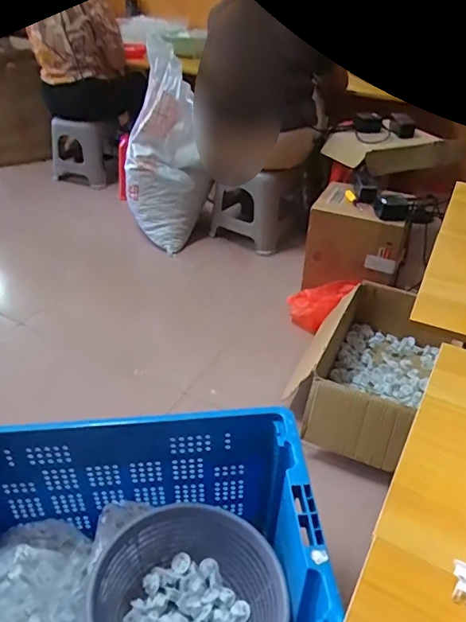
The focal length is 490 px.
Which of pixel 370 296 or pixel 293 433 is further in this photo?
pixel 370 296

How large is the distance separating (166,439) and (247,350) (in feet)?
4.168

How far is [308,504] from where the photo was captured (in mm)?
692

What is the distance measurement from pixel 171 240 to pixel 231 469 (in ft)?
3.727

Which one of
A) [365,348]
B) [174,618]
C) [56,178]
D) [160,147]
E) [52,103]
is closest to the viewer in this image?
[174,618]

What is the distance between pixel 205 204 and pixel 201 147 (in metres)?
0.229

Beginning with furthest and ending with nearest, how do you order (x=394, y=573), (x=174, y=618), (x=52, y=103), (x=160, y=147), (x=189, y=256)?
(x=52, y=103) > (x=189, y=256) > (x=160, y=147) > (x=174, y=618) > (x=394, y=573)

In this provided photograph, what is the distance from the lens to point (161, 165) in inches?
70.36

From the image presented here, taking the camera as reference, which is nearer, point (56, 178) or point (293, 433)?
point (293, 433)

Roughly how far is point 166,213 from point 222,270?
326 millimetres

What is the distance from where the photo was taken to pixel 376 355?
138.4cm

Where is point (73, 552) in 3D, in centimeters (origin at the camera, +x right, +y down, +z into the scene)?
(-28.5, 43.1, 87.7)

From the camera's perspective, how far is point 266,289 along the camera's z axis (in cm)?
207.0

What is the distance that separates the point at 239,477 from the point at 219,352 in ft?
3.761

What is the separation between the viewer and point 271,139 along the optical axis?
187.0 cm

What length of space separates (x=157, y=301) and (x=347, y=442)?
104.5 centimetres

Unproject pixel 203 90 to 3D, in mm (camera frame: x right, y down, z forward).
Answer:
(-103, -784, 1744)

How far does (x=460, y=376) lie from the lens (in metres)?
0.576

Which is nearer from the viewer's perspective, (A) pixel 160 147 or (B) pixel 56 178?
(A) pixel 160 147

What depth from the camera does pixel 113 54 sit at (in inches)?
84.64

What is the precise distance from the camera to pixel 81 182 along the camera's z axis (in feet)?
8.504

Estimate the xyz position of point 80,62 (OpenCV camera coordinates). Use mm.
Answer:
(-626, -1021, 2018)

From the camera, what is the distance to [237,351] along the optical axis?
6.829 ft
